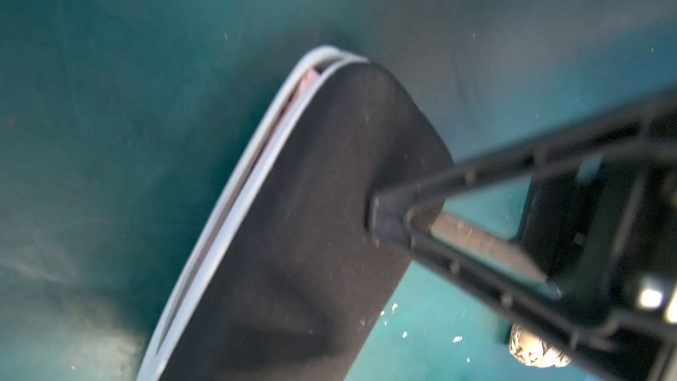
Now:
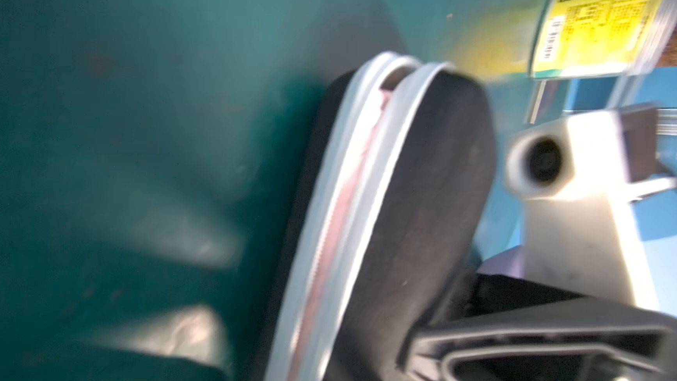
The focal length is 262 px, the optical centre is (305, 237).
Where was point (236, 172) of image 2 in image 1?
[227, 39]
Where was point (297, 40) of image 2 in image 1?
out of view
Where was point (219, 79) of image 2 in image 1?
out of view
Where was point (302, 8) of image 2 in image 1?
out of view
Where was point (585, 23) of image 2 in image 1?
out of view
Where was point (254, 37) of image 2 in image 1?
out of view
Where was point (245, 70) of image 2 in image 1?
out of view
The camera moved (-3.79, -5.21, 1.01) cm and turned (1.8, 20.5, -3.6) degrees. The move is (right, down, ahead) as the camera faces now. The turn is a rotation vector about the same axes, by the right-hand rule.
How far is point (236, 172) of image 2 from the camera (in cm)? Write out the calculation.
In image 1: (227, 39)
Lens distortion: small, but non-square pixels can throw off triangulation
Depth ~ 7.4 cm
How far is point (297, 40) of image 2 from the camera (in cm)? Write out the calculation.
In image 1: out of view, so can't triangulate
Depth ~ 7.3 cm
